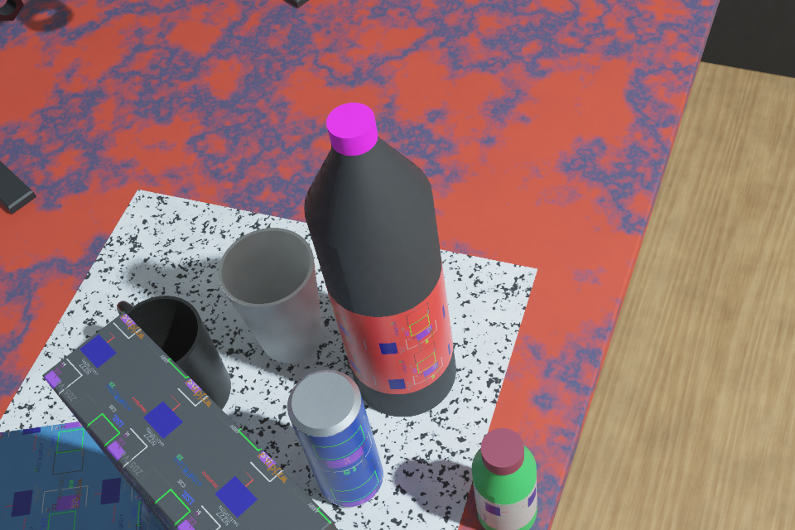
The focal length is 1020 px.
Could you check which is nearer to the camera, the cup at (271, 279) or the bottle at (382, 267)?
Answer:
bottle
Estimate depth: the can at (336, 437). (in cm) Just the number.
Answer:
71.0
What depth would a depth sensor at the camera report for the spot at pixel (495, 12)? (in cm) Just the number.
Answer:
113.3
